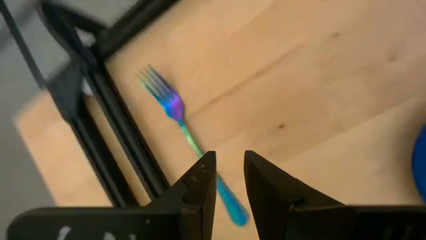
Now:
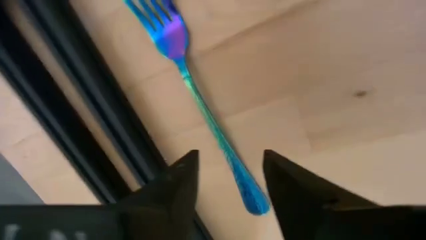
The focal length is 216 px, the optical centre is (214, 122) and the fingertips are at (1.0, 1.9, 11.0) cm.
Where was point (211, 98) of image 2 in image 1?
[199, 141]
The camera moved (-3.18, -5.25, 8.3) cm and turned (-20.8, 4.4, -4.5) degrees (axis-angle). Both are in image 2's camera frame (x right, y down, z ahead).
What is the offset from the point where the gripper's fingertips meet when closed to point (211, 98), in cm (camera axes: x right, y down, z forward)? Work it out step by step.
Match in image 1: (199, 141)
Lens distortion: small
Without the rotation = (199, 141) rotated by (20.8, -4.4, 4.5) degrees = (183, 59)
Parallax in y = 59 - 98 = -39 px
Pixels from centre = 59 - 122 = -63 px
Depth = (focal length × move down - pixels from centre × move ahead) / parallax = (216 × (-5.25) - (-63) × 8.3) / (-39) = (-1134 - (-522.9)) / (-39) = -611.1 / (-39) = 15.7 cm
Right of the camera = (x - centre x) × depth / focal length = (211 - 214) × 15.7 / 216 = -0.2 cm
Down from the camera = (y - centre y) × depth / focal length = (98 - 122) × 15.7 / 216 = -1.7 cm
Offset = (right, down, depth) - fingertips = (-0.2, -1.7, 15.7) - (1.0, 1.9, 11.0) = (-1.2, -3.6, 4.7) cm
Between the fingers? no
